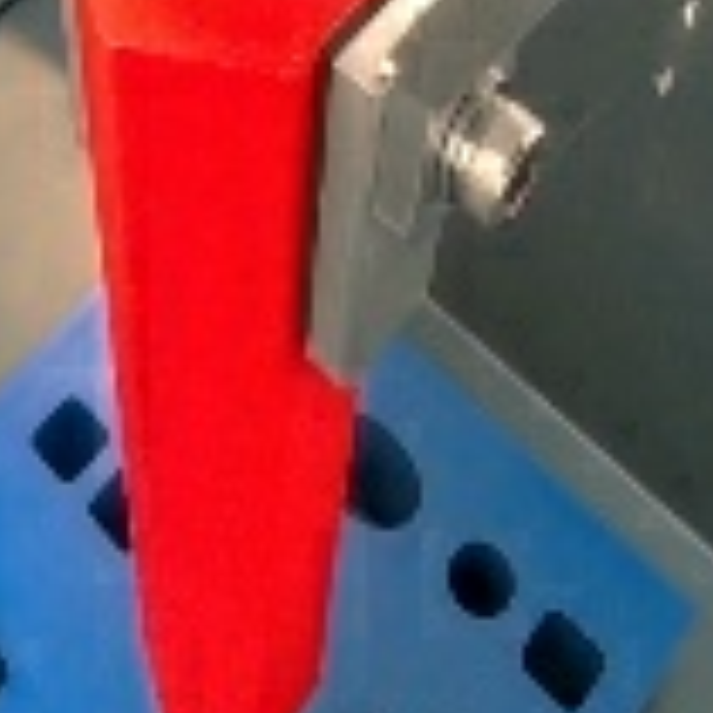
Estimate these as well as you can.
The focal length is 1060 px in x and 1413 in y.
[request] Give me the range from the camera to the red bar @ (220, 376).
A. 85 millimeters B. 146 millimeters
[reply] B. 146 millimeters
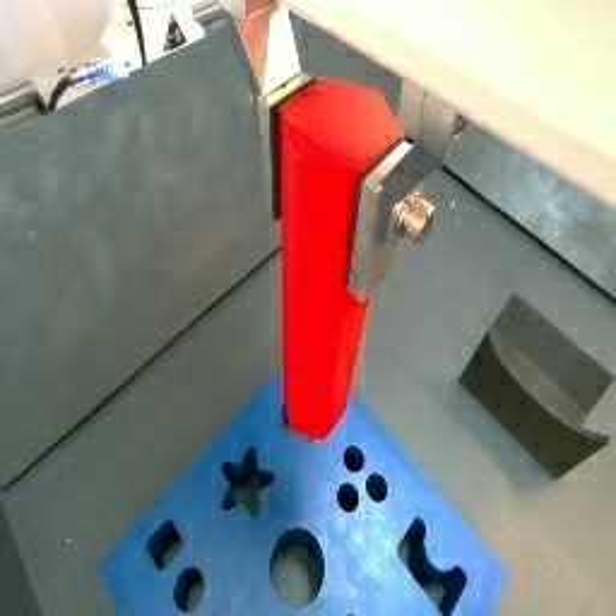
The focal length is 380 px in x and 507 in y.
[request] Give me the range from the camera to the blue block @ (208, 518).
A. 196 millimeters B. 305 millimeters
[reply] B. 305 millimeters
